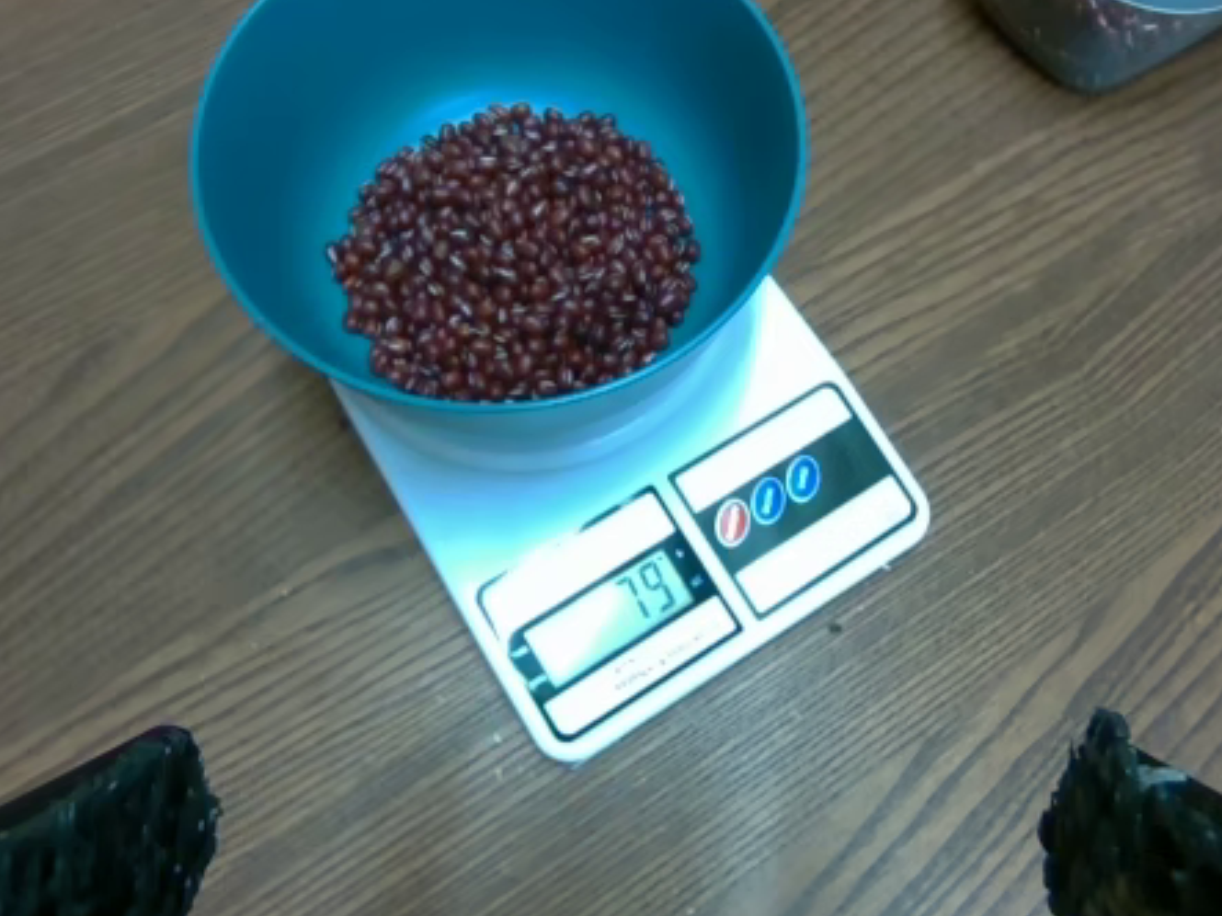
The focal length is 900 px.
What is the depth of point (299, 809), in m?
0.281
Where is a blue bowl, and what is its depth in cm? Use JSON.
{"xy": [373, 51], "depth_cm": 28.9}
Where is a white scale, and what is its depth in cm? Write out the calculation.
Pixel: (635, 553)
Edge pixels: (446, 580), (829, 355)
Apparent span = sqrt((829 - 446)**2 + (580 - 355)**2) = 444 px
Actual span ~ 15.1 cm
Depth = focal length * actual span / apparent span = 900 * 15.1 / 444 = 30.6 cm
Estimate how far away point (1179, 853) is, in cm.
7.8
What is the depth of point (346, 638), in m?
0.299
